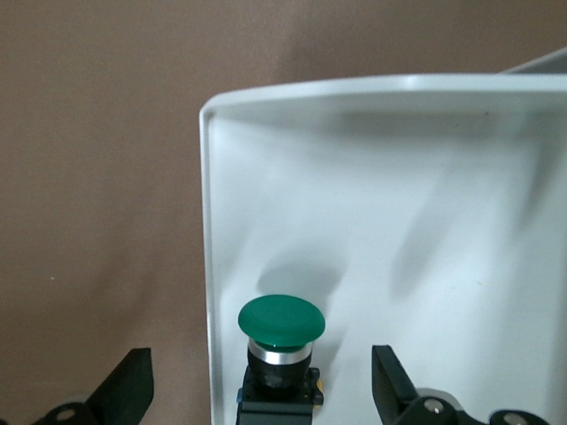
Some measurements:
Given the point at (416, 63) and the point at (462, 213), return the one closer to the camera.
point at (462, 213)
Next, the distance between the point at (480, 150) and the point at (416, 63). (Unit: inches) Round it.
4
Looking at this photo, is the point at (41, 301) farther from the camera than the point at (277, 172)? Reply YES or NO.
YES.
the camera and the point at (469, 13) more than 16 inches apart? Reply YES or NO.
NO.
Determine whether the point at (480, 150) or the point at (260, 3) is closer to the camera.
point at (480, 150)
